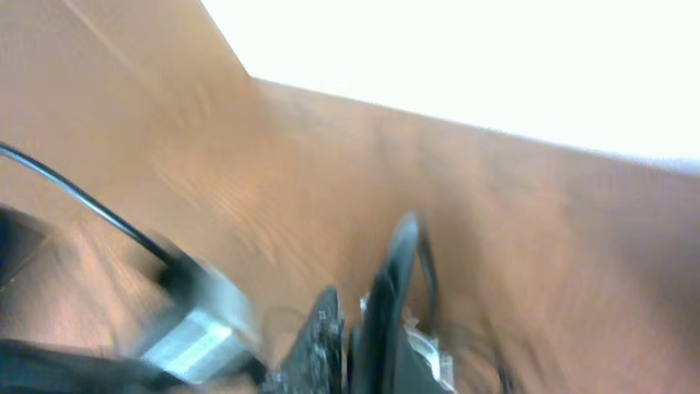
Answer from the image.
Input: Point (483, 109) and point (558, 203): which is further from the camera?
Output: point (483, 109)
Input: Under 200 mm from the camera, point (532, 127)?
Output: no
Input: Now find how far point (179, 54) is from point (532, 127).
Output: approx. 756 mm
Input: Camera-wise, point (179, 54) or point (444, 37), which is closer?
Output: point (444, 37)
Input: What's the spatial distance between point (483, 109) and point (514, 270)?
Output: approx. 235 mm
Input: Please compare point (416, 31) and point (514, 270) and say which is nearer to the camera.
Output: point (514, 270)
